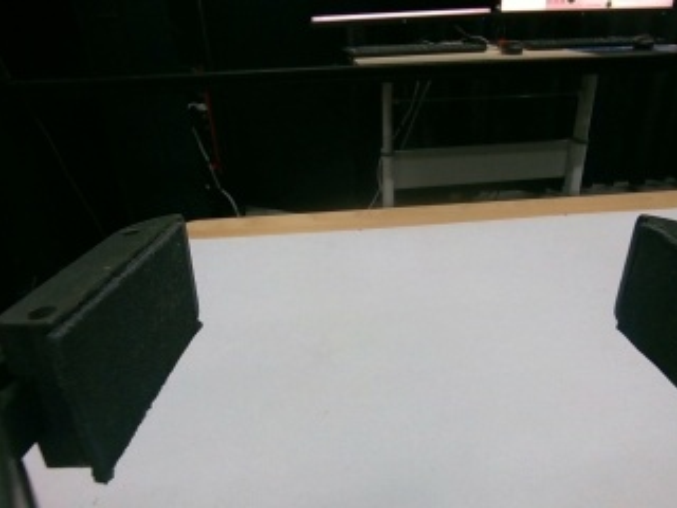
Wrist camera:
<question>Depth of the surface at (218, 172) from the viewer in centimetres? Roughly is fine. Reply in plain English.</question>
<answer>It's 203 centimeters away.</answer>
<question>What is the distance between the camera and the surface at (540, 259) in centimetres? Roughly is fine. Reply in plain English.</question>
<answer>Its depth is about 36 centimeters.</answer>
<question>The surface at (449, 185) or the surface at (523, 428), farther from camera? Reply in plain English.</question>
<answer>I'd go with the surface at (449, 185).</answer>
<question>What's the depth of the surface at (199, 85) in this frame in centimetres? Roughly is fine. Reply in plain English.</question>
<answer>Around 104 centimeters.</answer>
